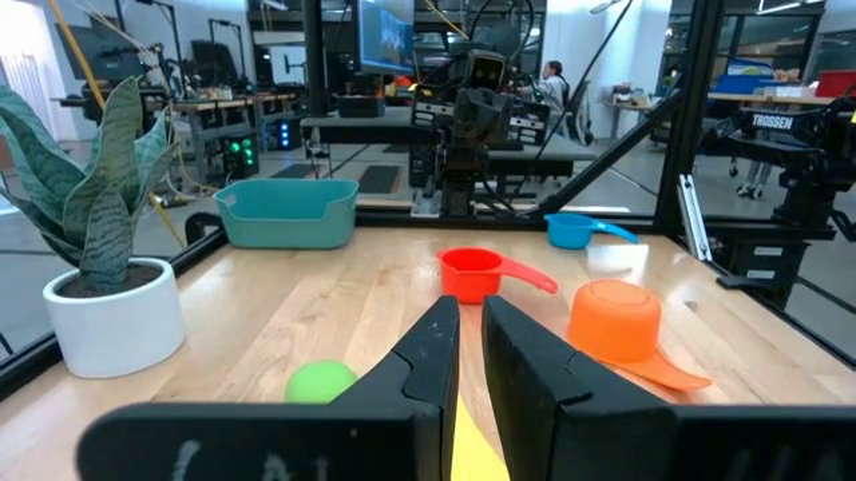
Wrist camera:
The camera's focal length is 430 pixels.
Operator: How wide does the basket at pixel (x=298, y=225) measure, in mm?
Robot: 194 millimetres.
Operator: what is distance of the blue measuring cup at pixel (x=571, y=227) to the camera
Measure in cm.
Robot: 66.0 centimetres.
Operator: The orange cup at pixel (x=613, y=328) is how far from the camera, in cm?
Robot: 37.1 centimetres.
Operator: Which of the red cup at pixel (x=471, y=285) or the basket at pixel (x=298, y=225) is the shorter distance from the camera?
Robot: The red cup.
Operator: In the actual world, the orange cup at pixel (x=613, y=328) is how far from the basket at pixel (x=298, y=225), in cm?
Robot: 44.9 centimetres.
